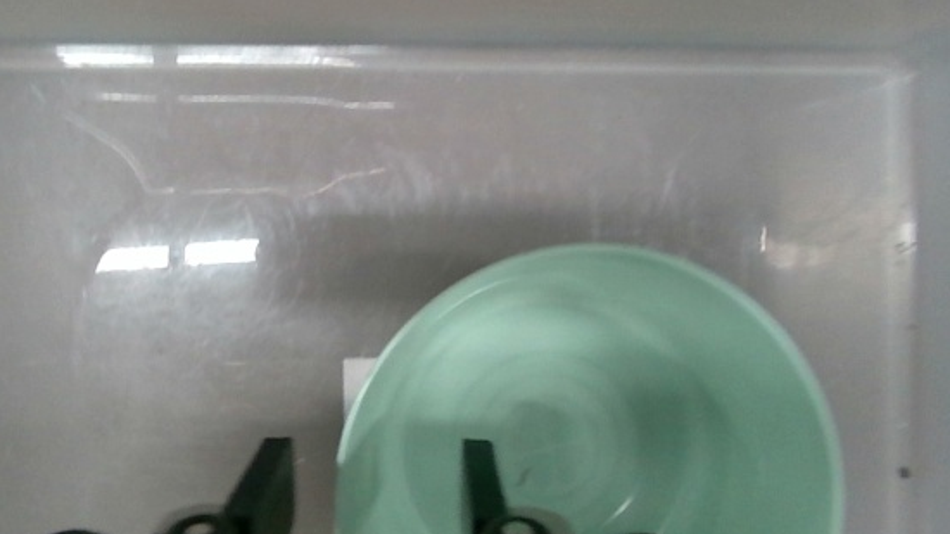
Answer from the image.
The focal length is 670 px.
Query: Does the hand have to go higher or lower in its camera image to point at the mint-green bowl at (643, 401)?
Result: up
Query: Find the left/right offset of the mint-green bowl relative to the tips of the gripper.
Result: 0.080 meters right
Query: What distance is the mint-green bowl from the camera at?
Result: roughly 0.204 meters
